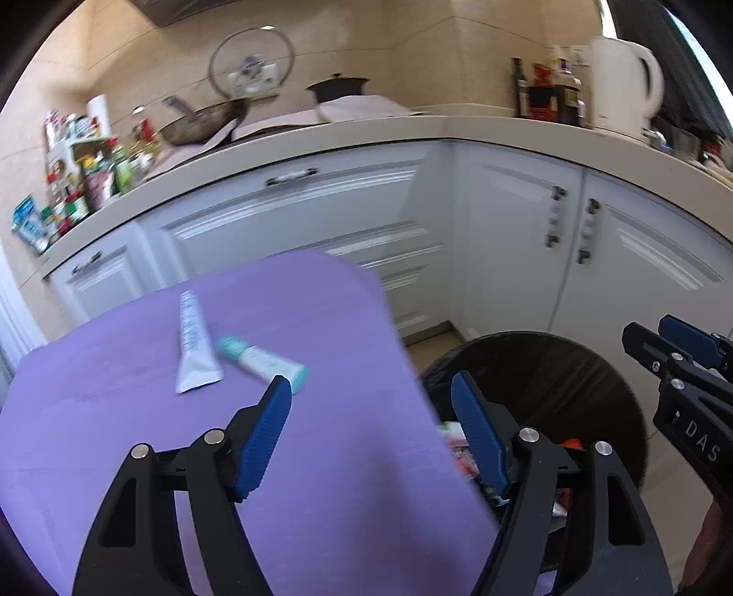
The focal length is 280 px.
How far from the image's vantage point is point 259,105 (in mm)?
811

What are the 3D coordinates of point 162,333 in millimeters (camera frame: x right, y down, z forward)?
(-242, 29, 260)

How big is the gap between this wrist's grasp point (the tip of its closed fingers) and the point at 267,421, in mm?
56

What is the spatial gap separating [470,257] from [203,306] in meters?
0.67

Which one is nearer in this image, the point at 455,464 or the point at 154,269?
the point at 455,464

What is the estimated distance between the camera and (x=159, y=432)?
0.521 feet

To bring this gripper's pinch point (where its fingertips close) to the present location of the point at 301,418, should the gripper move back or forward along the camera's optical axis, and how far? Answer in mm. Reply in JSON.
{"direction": "forward", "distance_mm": 39}

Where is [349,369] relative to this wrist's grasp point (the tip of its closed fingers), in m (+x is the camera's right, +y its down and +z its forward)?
(-0.015, 0.009, 0.069)

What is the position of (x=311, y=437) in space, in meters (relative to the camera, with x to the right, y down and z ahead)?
(-0.037, 0.079, 0.158)

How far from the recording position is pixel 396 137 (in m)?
0.56

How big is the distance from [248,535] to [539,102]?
109.6cm

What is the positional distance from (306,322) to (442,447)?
15.8 cm

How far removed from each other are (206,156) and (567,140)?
2.186 feet

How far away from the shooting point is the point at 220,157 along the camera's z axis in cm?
45.7

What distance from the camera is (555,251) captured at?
0.45 metres

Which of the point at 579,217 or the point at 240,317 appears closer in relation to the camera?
the point at 240,317

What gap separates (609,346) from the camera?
36.7 cm

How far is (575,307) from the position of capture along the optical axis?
43.5 centimetres

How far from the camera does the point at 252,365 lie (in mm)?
201

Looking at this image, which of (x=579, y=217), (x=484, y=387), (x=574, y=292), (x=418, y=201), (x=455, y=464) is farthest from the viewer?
(x=418, y=201)

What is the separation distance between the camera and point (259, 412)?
0.09 m

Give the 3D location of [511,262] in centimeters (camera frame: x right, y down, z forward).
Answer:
(32.3, -10.6, 58.6)

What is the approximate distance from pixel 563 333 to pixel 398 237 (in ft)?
1.57

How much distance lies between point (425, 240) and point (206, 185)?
585mm

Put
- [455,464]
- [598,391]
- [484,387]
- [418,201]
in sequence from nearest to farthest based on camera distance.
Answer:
[455,464] → [598,391] → [484,387] → [418,201]

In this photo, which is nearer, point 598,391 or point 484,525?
point 484,525

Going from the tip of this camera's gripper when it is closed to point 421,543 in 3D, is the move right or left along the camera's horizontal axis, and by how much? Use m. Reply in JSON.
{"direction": "right", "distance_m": 0.025}
